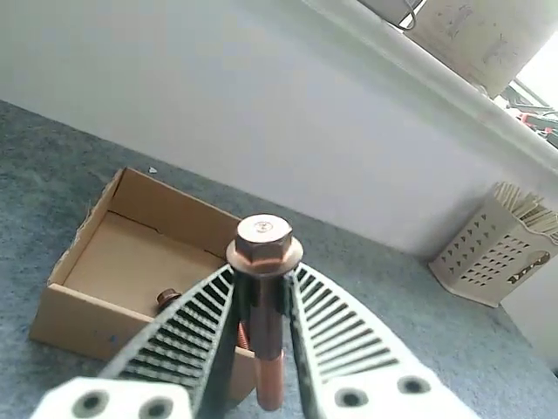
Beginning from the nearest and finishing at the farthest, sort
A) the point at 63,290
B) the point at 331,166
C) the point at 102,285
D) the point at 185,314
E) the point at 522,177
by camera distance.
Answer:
1. the point at 185,314
2. the point at 63,290
3. the point at 102,285
4. the point at 331,166
5. the point at 522,177

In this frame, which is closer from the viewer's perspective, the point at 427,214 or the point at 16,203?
the point at 16,203

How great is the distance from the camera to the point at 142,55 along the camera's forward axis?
0.42m

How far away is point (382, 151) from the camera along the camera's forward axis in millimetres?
554

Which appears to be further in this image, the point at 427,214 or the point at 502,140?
the point at 427,214

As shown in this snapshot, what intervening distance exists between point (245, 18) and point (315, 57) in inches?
3.57

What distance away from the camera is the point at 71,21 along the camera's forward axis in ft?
1.27

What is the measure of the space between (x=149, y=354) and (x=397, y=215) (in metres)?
0.59

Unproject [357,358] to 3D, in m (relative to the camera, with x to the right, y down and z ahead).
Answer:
(0.016, 0.030, 0.081)

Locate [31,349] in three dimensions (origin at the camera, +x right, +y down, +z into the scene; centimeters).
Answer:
(-15.2, 8.6, 24.2)

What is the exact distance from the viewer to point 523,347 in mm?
634

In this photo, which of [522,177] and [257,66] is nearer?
[257,66]

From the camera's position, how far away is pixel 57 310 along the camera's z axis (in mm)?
232

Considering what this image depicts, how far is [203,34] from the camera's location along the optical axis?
41.8 centimetres

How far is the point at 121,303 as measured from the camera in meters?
0.30

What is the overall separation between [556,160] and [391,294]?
38.1 cm

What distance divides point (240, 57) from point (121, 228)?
0.23 metres

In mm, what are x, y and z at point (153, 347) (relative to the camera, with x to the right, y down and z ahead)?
(-27, 30, 85)

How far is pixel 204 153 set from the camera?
0.50 m

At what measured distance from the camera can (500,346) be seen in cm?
59.5

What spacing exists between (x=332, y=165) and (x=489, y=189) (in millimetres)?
285

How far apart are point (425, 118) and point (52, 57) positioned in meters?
0.45

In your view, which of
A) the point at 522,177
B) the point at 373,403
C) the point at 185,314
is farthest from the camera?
the point at 522,177
